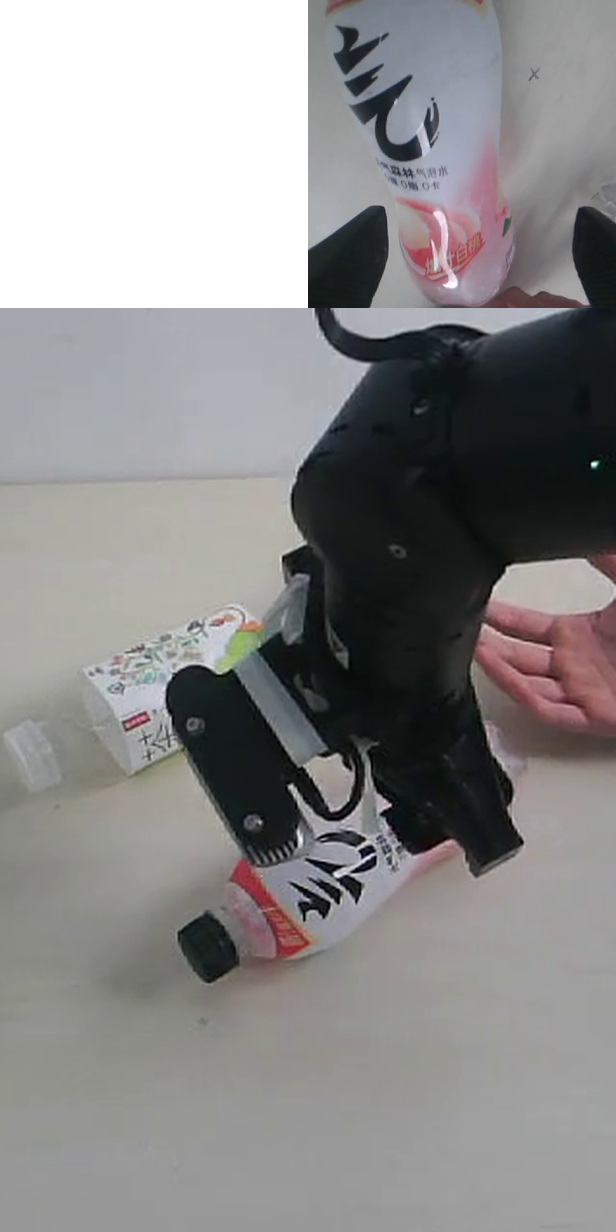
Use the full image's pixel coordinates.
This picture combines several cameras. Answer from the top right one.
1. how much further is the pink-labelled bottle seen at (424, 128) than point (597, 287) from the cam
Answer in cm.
It's 2.1 cm deeper.
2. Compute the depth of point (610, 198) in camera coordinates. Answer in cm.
Somewhere near 24.6 cm.
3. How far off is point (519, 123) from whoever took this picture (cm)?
It's roughly 20.9 cm from the lens.
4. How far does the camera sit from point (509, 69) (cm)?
The depth is 18.7 cm.
